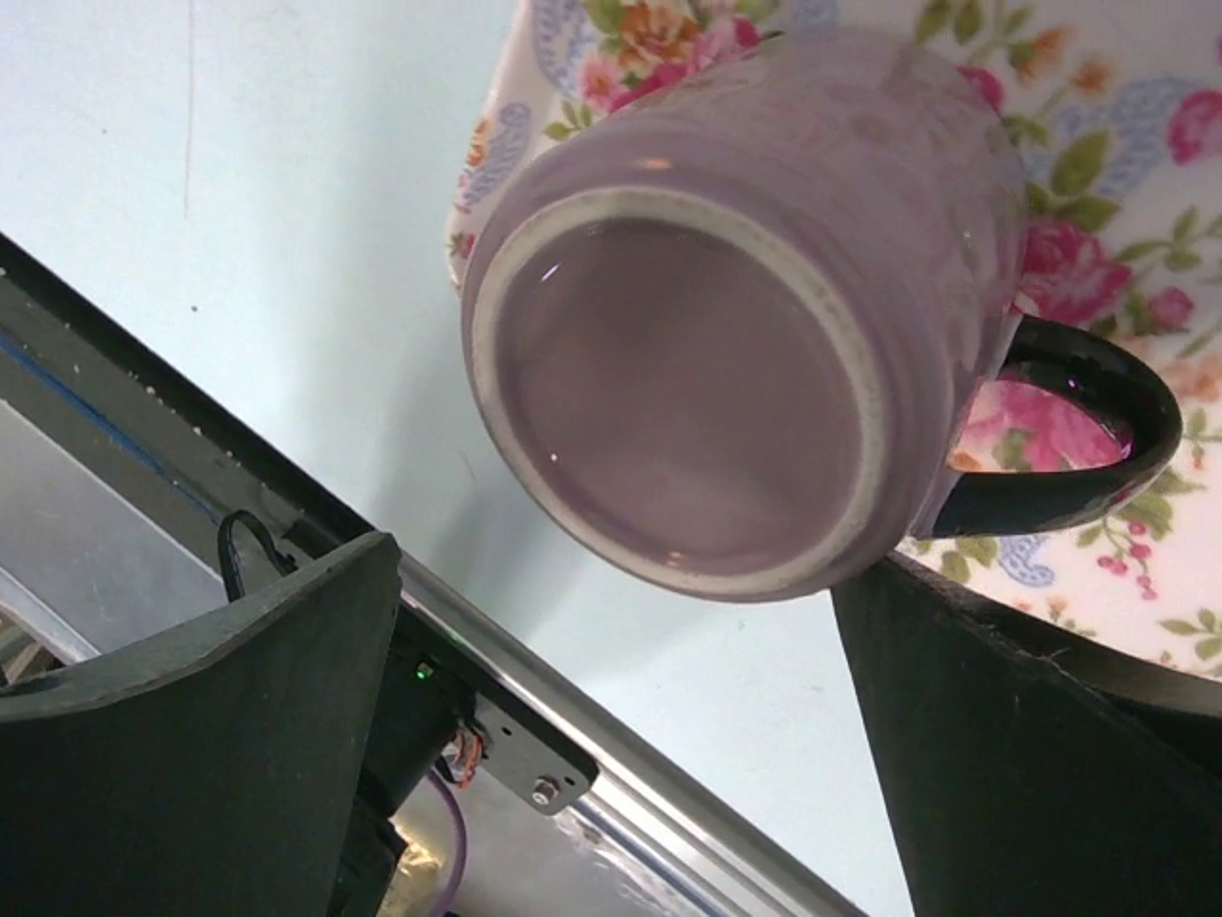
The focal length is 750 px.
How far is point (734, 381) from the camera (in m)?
0.106
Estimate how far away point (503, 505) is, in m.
0.291
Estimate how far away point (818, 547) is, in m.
0.115
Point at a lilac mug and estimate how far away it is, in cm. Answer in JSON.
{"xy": [739, 314], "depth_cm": 9.9}
